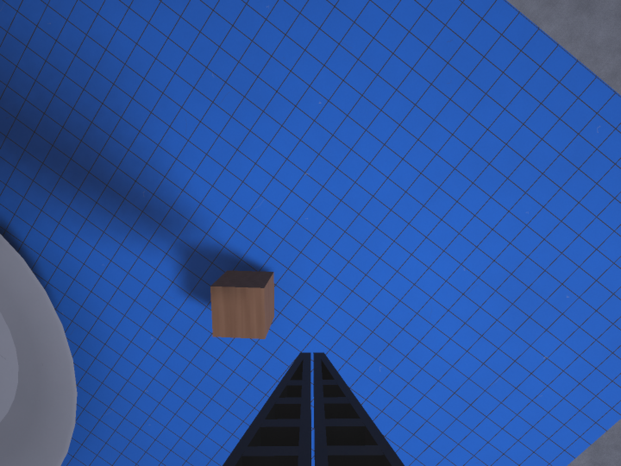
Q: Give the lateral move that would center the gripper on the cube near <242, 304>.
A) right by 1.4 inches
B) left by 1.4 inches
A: B)
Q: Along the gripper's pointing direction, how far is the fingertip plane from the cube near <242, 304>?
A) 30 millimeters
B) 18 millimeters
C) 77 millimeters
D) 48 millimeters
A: D)
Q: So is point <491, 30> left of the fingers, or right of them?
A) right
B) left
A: A)
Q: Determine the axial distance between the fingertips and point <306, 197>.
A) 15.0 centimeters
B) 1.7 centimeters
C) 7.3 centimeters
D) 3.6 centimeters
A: C)
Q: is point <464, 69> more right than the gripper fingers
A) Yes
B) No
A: A)
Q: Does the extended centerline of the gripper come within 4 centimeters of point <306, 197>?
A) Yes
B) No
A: B)
